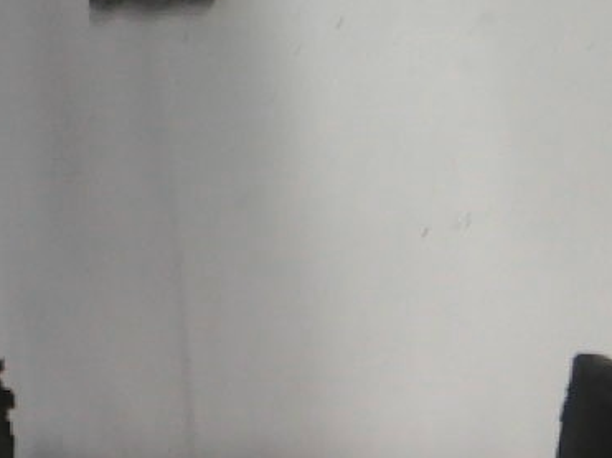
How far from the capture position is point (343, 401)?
329 mm

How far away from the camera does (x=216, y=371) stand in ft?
1.109

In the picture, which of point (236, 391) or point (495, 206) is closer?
point (495, 206)

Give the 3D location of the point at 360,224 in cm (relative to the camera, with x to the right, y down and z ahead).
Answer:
(2.2, -0.2, 32.5)

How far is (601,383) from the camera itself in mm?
96

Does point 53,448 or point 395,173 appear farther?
point 53,448

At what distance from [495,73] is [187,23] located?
0.126 meters

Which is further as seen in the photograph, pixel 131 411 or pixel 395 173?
pixel 131 411

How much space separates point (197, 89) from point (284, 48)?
4.0cm

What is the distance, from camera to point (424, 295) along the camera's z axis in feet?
1.055

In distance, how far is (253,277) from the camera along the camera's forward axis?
0.334 m

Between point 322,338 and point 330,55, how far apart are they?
0.376 feet

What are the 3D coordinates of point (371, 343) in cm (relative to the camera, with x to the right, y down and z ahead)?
(2.6, 4.6, 32.6)

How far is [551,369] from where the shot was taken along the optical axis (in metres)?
0.314

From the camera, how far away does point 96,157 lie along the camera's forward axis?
0.344 meters

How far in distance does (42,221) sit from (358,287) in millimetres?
141

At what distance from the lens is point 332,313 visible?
32.8 centimetres

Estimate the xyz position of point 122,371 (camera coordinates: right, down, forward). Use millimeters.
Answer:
(-79, 61, 346)

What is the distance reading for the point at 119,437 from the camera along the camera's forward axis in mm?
347

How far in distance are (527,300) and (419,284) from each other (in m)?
0.041

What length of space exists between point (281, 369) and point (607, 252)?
0.442 feet
